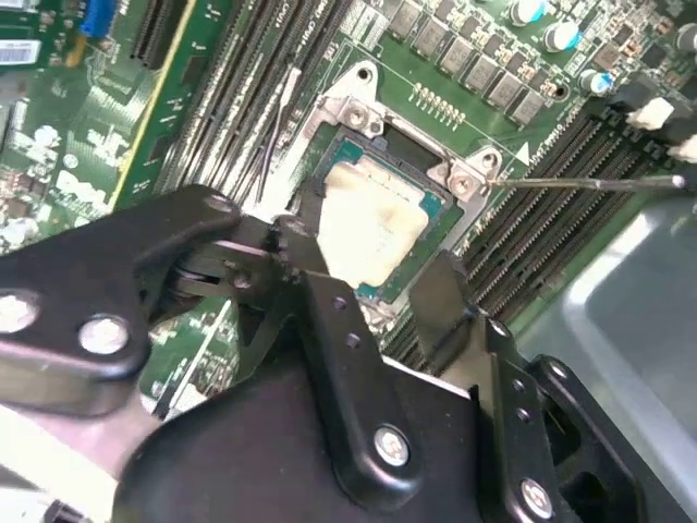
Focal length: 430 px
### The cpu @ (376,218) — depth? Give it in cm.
16.9 cm

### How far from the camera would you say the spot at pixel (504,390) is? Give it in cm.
8.9 cm

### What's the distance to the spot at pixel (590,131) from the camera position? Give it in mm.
157 mm

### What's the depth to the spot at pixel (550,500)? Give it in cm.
6.8 cm

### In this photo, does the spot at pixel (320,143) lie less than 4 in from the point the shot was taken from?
no

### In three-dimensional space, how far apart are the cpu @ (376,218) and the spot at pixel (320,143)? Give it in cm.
3.6 cm

